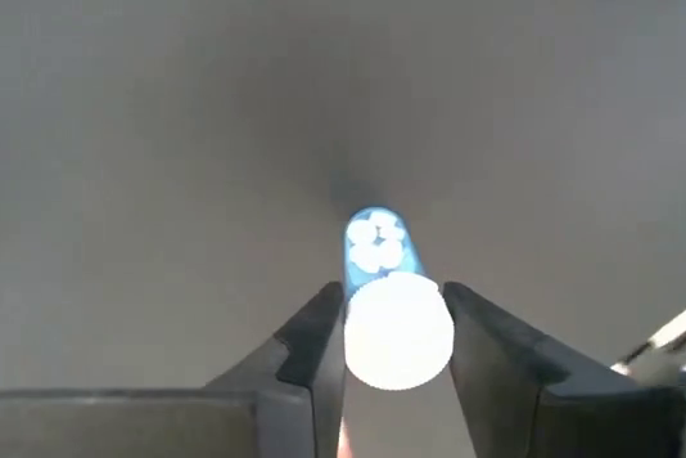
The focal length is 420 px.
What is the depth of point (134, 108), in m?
0.13
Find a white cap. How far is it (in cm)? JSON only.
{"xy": [398, 329], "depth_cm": 9.2}
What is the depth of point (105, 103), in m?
0.13
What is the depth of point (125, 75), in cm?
12.9
